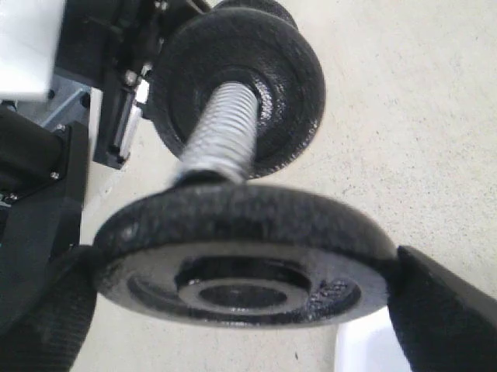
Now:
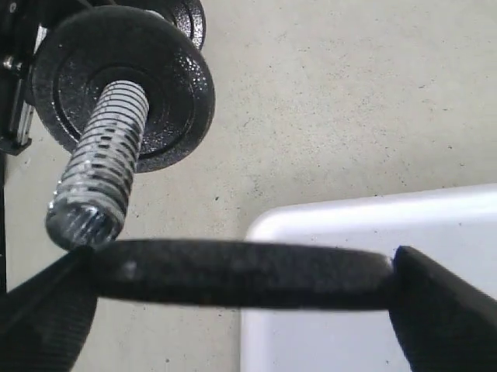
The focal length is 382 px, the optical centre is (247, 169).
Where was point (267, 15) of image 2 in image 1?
[376, 77]
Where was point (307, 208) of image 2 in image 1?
hidden
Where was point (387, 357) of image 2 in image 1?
out of view
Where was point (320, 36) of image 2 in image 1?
[438, 107]
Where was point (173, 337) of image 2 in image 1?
out of view
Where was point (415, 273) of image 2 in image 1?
on the gripper
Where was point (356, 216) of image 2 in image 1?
hidden
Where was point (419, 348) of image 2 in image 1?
on the gripper
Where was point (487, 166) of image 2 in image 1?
out of view
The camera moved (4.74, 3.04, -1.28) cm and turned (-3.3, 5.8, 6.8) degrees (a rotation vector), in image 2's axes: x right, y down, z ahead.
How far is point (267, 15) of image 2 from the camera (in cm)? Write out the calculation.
In image 1: (376, 77)
Lens distortion: small
With the camera's turn undone = (376, 77) rotated by (3.3, -5.8, -6.8) degrees = (323, 44)
Parallax in x = 323 − 267 = 56 px
Pixels from centre = 323 − 247 = 76 px
Depth = (focal length × move right − pixels from centre × move ahead) ÷ parallax = (382 × 4.74 − 76 × (-1.28)) ÷ 56 = (1810.68 − (-97.28)) ÷ 56 = 1907.96 ÷ 56 = 34.1 cm
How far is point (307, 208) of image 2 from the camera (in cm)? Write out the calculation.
In image 1: hidden, so can't triangulate
Depth ≈ 26.3 cm
